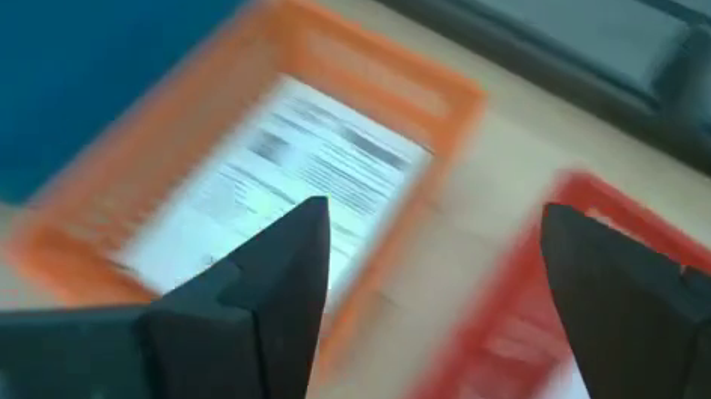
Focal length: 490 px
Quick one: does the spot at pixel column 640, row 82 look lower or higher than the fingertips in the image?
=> higher
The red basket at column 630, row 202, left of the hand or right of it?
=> right
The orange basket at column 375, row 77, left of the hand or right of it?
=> left
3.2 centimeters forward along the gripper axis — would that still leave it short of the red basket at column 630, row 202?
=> yes
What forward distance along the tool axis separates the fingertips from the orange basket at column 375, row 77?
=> 13.7 centimeters
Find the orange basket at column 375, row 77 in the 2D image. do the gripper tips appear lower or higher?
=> lower
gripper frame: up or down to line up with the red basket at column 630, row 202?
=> down
